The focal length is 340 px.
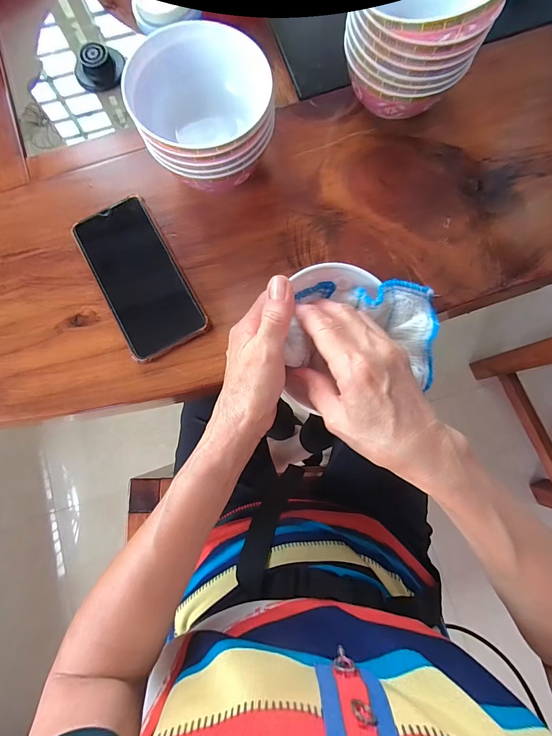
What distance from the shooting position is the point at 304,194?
341 millimetres

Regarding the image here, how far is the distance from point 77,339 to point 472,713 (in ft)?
1.306

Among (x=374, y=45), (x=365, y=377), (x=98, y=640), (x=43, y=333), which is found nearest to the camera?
(x=365, y=377)

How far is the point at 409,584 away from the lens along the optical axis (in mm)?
346

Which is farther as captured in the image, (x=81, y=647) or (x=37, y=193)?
(x=37, y=193)

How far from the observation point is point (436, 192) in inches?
13.33

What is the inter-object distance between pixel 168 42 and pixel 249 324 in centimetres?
24.0

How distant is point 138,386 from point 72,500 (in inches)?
34.84

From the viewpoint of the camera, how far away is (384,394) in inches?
8.31

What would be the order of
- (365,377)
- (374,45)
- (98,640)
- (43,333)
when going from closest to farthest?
(365,377), (98,640), (374,45), (43,333)

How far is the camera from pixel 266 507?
1.401 ft

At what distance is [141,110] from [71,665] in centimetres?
42.2

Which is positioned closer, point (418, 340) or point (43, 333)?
point (418, 340)

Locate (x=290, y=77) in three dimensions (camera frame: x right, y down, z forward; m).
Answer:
(0.016, -0.311, 0.367)

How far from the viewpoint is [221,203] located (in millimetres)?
342

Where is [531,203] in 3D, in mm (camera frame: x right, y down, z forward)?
(248, -160, 334)

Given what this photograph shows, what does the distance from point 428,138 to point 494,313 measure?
0.819 meters

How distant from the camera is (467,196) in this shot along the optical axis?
1.108 feet

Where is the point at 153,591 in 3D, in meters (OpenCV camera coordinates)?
(-0.087, 0.159, 0.244)

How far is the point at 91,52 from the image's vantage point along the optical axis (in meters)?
0.358

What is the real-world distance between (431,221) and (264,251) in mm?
166

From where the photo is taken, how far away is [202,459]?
0.233 metres

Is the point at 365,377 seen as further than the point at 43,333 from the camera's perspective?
No
